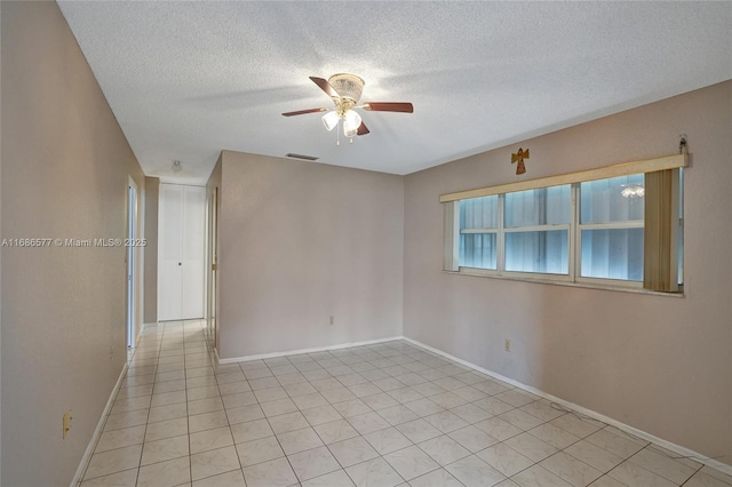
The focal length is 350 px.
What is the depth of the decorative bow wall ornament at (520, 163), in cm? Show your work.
Opposite edges: (521, 147), (517, 175)
Physical size ≈ 28.5 cm
Size in pixels = √((521 − 517)² + (175 − 147)²) = 28 px
Depth = focal length × physical size ÷ size in pixels = 350 × 28.5 ÷ 28 = 356.2 cm
